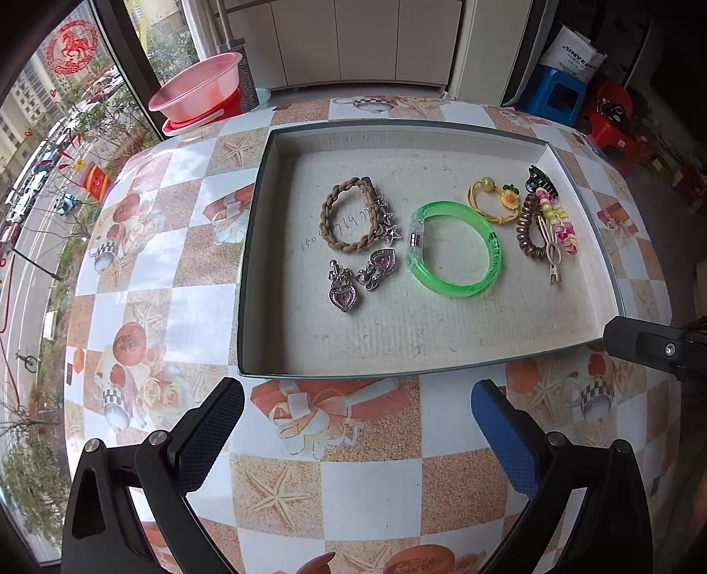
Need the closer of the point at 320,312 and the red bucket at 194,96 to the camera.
Closer: the point at 320,312
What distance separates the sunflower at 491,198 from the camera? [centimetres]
21.1 centimetres, roughly.
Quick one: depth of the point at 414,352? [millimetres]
The depth is 173 millimetres.
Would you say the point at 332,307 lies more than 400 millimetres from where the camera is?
nope
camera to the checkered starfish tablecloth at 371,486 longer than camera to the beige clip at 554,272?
nope
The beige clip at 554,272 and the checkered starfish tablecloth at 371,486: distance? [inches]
The distance is about 8.1 inches.
